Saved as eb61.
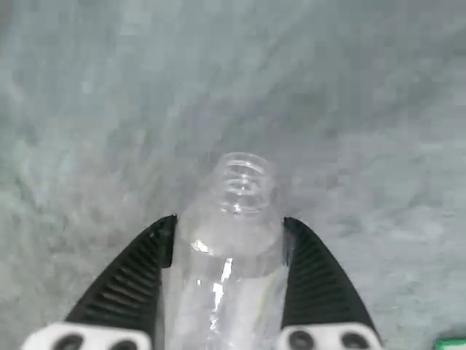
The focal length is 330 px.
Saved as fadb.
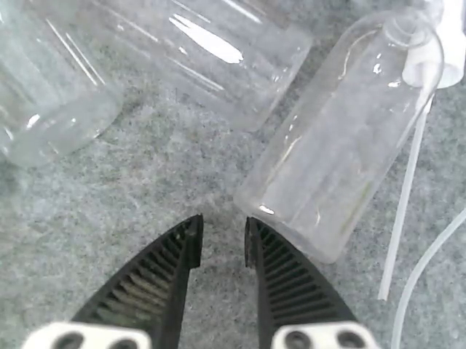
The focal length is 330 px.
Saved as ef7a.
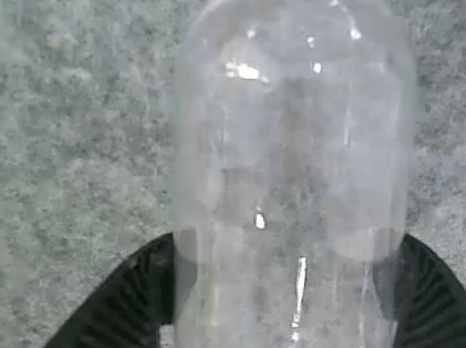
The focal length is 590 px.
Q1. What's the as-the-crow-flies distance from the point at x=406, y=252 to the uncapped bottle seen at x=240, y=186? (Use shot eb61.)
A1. The segment joining the point at x=406, y=252 and the uncapped bottle seen at x=240, y=186 has a length of 4.2 in.

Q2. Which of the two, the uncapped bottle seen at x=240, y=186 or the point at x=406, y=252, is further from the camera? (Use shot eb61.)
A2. Measured from the camera, the farther of the uncapped bottle seen at x=240, y=186 and the point at x=406, y=252 is the point at x=406, y=252.

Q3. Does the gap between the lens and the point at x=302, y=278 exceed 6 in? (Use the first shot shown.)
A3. No.

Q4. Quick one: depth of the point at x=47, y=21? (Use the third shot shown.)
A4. The range from the camera to the point at x=47, y=21 is 5.6 in.

